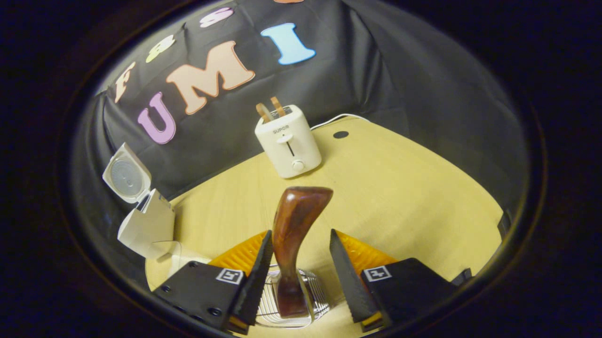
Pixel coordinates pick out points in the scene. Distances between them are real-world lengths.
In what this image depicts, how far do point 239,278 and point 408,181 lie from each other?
0.326 m

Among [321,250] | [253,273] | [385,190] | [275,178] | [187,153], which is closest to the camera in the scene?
[253,273]

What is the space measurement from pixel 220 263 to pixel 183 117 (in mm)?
773

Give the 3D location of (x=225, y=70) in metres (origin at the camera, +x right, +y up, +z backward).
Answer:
(-0.332, 0.503, -0.441)

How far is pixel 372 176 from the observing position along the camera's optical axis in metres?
0.307

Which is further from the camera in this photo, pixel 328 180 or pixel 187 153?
pixel 187 153

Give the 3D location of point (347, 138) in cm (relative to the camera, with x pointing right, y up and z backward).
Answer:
(15.1, 12.6, -46.7)

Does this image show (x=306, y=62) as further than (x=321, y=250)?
Yes

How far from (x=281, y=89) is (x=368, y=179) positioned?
0.546 meters

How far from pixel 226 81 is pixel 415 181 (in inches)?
30.21

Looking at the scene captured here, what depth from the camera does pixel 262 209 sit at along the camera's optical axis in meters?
0.351

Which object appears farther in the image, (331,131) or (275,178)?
(331,131)

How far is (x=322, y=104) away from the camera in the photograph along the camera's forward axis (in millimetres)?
609

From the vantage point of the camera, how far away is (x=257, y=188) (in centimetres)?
43.1

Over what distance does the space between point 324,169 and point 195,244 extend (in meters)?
0.451

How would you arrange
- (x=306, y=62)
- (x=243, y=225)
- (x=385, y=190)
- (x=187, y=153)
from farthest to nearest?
(x=187, y=153) → (x=306, y=62) → (x=243, y=225) → (x=385, y=190)

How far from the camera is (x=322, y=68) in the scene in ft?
1.648

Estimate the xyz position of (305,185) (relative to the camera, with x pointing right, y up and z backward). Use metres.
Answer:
(0.010, -0.035, -0.367)

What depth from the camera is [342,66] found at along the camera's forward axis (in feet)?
1.631

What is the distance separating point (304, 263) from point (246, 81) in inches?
28.57

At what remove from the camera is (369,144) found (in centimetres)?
40.0

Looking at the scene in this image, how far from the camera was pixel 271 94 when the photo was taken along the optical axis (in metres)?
0.563

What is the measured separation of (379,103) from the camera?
616 millimetres
